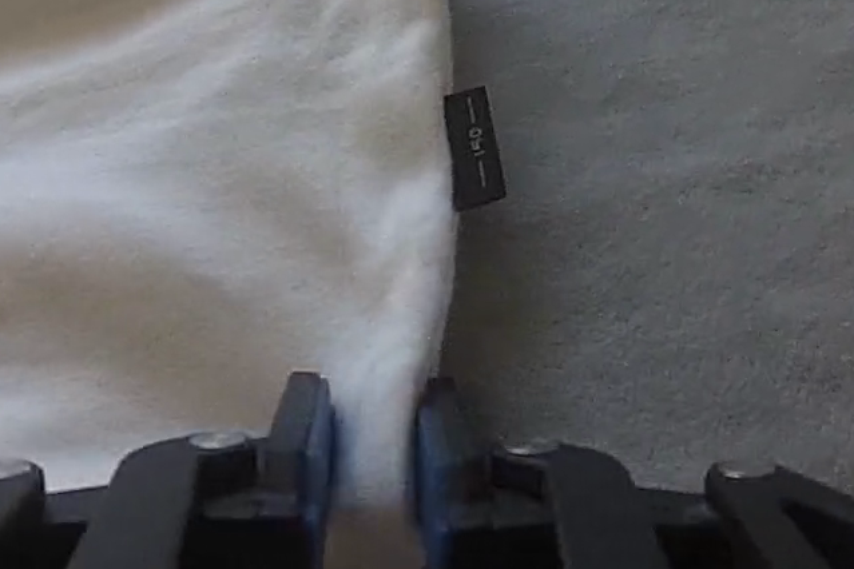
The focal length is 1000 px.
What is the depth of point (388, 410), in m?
0.136
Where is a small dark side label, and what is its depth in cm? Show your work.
Position in the image: (475, 148)
Edges: (460, 90), (482, 206)
Size in the image = sqrt((482 - 460)^2 + (206 - 90)^2) = 118 px
Real size ≈ 2.1 cm
Depth = focal length * real size / size in the image = 1000 * 2.1 / 118 = 17.8 cm
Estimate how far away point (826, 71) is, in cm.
17.9
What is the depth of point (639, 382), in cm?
15.8
